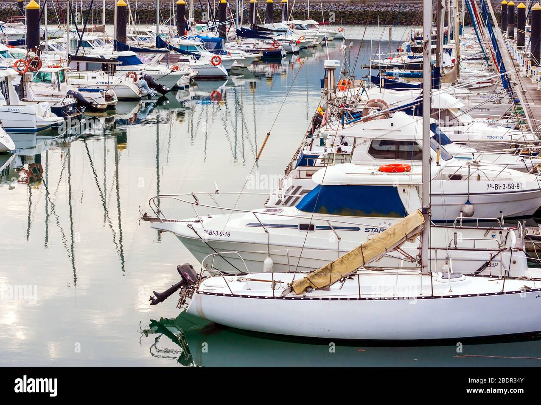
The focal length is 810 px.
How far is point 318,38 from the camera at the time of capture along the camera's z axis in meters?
75.3

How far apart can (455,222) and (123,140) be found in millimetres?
18881

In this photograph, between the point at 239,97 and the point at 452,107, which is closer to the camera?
the point at 452,107

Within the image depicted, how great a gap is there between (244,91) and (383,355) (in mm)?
34616

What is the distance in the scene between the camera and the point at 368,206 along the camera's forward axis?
14.7 meters

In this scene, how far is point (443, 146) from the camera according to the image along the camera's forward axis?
749 inches

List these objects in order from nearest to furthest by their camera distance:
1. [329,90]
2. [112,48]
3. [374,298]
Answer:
[374,298] < [329,90] < [112,48]

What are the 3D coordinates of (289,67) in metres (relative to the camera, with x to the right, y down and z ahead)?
(1.37, -9.69, 58.13)

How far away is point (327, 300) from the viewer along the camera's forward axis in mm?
12009

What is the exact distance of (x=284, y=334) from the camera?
1247 centimetres

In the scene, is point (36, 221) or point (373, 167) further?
point (36, 221)

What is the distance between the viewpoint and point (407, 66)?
44.3m

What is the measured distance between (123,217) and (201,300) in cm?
776

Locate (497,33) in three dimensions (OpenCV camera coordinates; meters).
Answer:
(10.00, -7.45, 35.64)

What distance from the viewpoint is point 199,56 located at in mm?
51086

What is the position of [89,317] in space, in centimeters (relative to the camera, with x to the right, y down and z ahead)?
(-309, 197, 1380)

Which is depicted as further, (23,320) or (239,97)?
(239,97)

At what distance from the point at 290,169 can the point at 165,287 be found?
6066 millimetres

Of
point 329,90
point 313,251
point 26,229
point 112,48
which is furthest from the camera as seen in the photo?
point 112,48

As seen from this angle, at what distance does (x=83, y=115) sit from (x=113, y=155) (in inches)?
369

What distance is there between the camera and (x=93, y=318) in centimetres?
1378

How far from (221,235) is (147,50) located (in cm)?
3471

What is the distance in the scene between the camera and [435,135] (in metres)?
18.7
